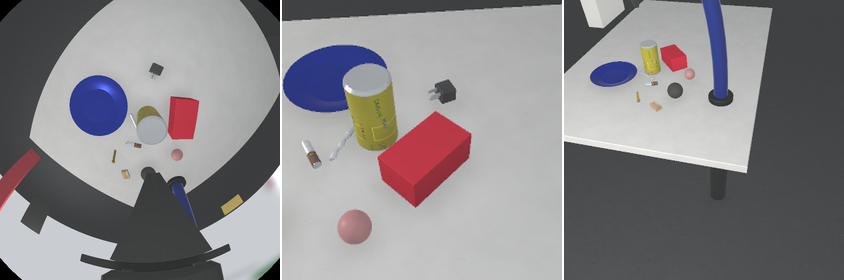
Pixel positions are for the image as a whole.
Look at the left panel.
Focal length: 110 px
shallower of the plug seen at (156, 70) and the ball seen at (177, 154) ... The plug.
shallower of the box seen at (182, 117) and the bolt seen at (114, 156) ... The box.
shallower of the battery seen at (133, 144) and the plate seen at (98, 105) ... The plate.
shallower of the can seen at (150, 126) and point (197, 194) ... The can seen at (150, 126).
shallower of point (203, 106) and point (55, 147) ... Point (203, 106).
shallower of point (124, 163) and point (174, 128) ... Point (174, 128).
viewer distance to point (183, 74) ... 28.1 cm.
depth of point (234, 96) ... 30.2 cm.
